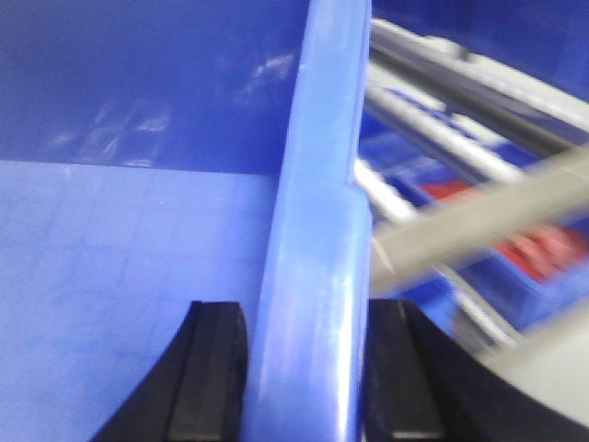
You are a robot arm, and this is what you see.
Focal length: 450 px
The camera is separated from pixel (x=84, y=47) by 23.9cm.
Looking through the camera, pixel (x=188, y=268) is about 27.9cm away.
Relative to the camera, pixel (x=462, y=163) sits at a depth of 66.8cm.
